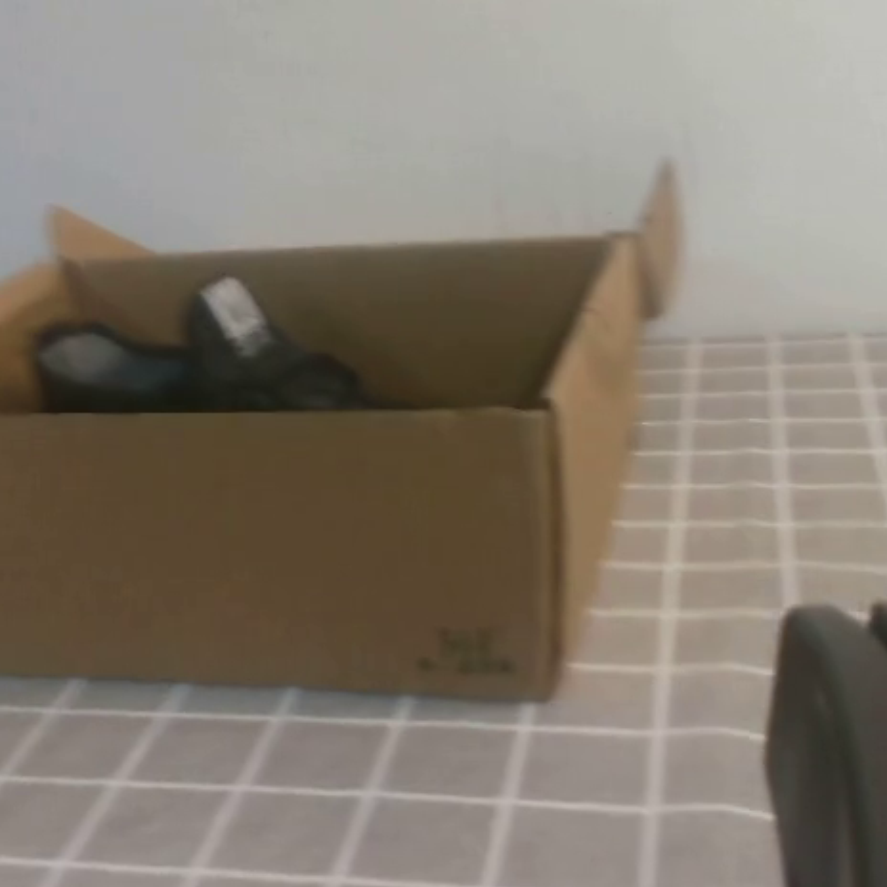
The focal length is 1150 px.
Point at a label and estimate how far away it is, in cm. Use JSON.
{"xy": [239, 316], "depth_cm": 49.5}
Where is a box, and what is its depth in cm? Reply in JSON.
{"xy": [413, 549], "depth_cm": 41.2}
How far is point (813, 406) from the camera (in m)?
0.642
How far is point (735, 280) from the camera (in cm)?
73.6
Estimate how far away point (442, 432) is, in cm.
38.7
